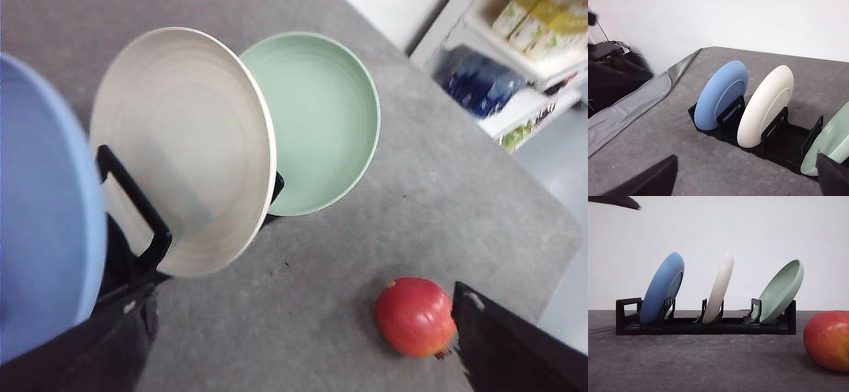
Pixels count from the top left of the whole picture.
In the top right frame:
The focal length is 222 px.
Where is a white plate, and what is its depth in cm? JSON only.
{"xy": [767, 105], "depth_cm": 43.4}
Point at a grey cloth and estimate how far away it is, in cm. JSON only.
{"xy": [629, 113], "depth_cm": 78.9}
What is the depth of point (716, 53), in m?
1.068
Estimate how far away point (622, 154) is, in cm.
63.0
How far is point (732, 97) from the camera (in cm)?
57.0
